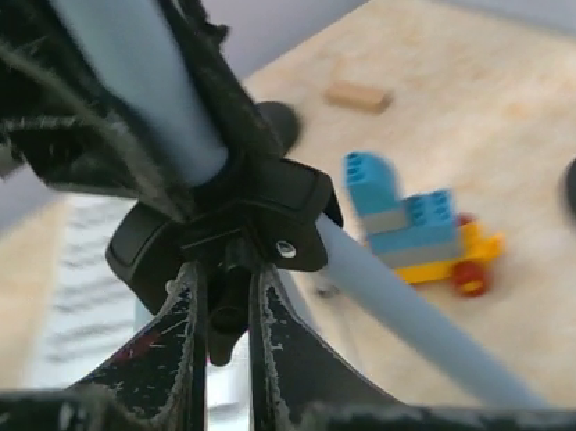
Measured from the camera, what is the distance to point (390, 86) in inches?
25.90

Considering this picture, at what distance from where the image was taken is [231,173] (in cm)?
14.8

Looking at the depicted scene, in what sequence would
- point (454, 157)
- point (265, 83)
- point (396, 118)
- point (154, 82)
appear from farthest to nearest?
1. point (265, 83)
2. point (396, 118)
3. point (454, 157)
4. point (154, 82)

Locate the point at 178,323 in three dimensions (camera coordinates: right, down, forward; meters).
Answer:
(-0.019, 0.019, 0.103)

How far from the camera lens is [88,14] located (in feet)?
0.40

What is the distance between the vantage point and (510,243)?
46.1 centimetres

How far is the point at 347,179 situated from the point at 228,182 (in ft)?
0.83

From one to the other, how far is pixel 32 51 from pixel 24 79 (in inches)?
0.86

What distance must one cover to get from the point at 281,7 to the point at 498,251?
0.52 metres

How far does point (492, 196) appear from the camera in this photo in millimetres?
500

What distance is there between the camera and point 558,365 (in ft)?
1.26

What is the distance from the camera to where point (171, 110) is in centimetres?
13.6

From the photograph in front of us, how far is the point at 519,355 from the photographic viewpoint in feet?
1.30

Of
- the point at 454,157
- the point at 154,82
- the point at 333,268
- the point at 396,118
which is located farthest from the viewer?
the point at 396,118

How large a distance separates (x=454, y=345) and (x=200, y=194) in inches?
3.28

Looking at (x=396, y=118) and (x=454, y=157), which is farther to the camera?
(x=396, y=118)

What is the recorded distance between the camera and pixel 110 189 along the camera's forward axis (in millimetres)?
161

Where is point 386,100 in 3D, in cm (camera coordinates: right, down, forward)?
(10.2, -12.1, 63.1)

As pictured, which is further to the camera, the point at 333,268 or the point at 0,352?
the point at 0,352

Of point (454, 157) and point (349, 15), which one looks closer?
point (454, 157)

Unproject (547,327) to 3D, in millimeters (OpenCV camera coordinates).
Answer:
(169, 73, 404)

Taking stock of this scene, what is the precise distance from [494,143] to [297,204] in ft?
1.44

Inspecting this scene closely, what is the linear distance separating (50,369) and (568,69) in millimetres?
547
